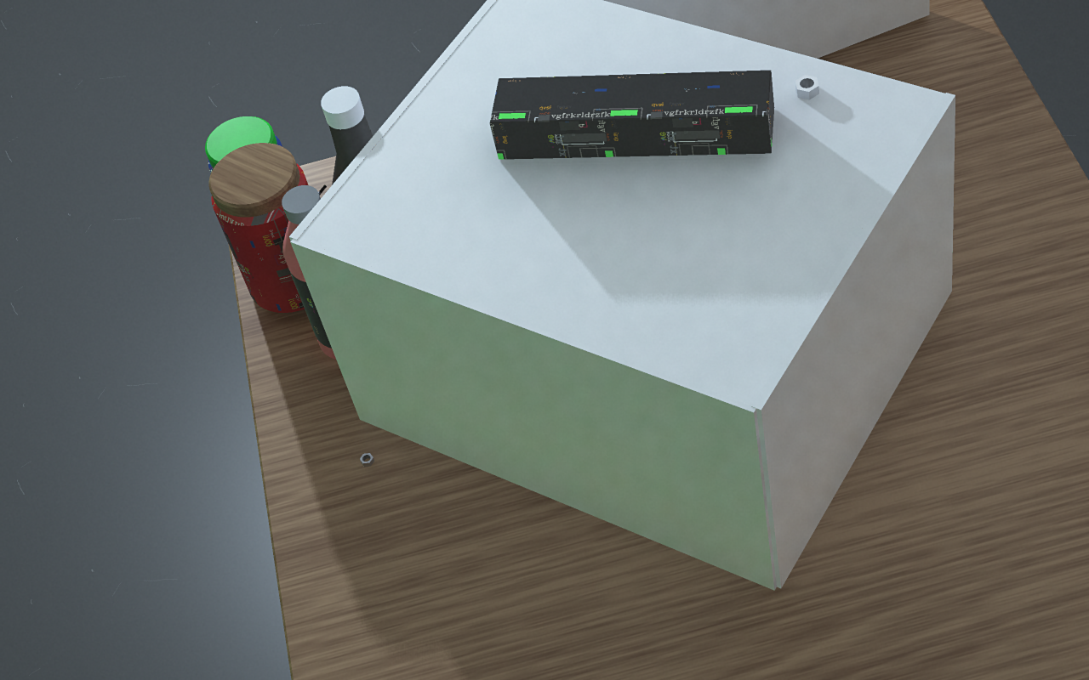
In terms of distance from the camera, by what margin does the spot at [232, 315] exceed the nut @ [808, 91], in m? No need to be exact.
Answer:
1.2
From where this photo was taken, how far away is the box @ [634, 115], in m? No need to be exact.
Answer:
1.3
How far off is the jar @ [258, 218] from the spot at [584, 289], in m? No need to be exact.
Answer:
0.4
